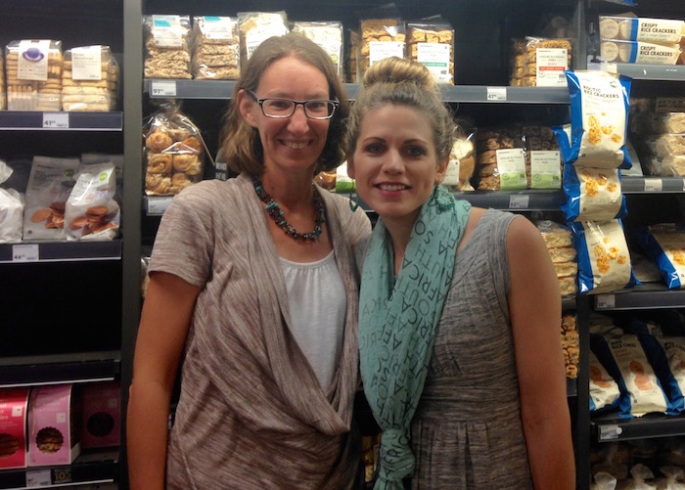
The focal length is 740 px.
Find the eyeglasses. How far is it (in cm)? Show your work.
Pixel: (292, 105)
Edges: (247, 91), (335, 110)
Size in pixels = √((335 - 247)² + (110 - 91)²) = 90 px
Real size ≈ 14.7 cm
Distance = focal length × real size / size in pixels = 740 × 14.7 / 90 = 120.9 cm
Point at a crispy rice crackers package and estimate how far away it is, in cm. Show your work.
Pixel: (598, 118)
Edges: (597, 70), (599, 166)
Size in pixels = √((599 - 597)² + (166 - 70)²) = 96 px
Real size ≈ 21.3 cm
Distance = focal length × real size / size in pixels = 740 × 21.3 / 96 = 164.2 cm
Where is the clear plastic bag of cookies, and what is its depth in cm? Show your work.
Pixel: (171, 152)
Edges: (170, 195), (172, 102)
Size in pixels = √((172 - 170)² + (195 - 102)²) = 93 px
Real size ≈ 19.5 cm
Distance = focal length × real size / size in pixels = 740 × 19.5 / 93 = 155.2 cm
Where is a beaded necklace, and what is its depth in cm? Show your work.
Pixel: (282, 218)
Edges: (254, 190), (320, 228)
Size in pixels = √((320 - 254)² + (228 - 190)²) = 76 px
Real size ≈ 12.8 cm
Distance = focal length × real size / size in pixels = 740 × 12.8 / 76 = 124.6 cm
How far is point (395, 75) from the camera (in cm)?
117.3
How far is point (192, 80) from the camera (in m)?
1.50
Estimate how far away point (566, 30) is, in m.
1.74
